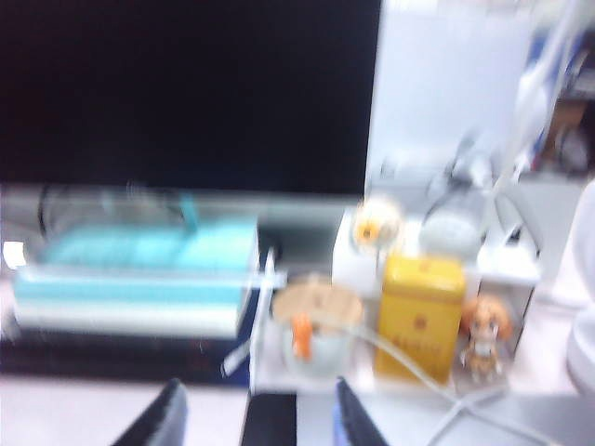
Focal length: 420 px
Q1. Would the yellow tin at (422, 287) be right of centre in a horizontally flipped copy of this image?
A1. no

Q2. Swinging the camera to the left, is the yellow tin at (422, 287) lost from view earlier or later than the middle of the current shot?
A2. earlier

